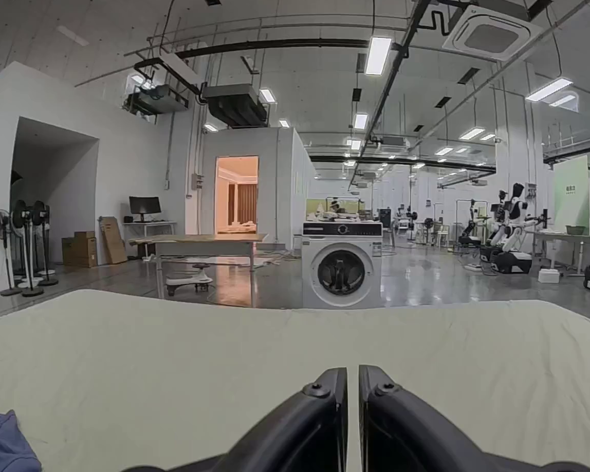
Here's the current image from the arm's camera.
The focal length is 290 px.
Q: Is the spot at pixel (183,185) more than 4.8m from where the picture was taken?
A: Yes.
Q: Which object, the spot at pixel (113,164) or the spot at pixel (475,143), has more distance to the camera?
A: The spot at pixel (475,143).
Q: Is the spot at pixel (434,69) more in the foreground than the spot at pixel (250,339)?
A: No.
Q: Estimate how far from the lens the spot at pixel (199,299) is. Give it in m. No need to be exact.
A: Around 3.2m.
Q: Depth of the spot at pixel (550,238) from the viewer in m? No need to be exact.
A: Around 3.5m.
Q: What is the direct line distance between the spot at pixel (199,299) and the spot at pixel (475,143) in m? No need to be exact.
A: Around 8.6m.
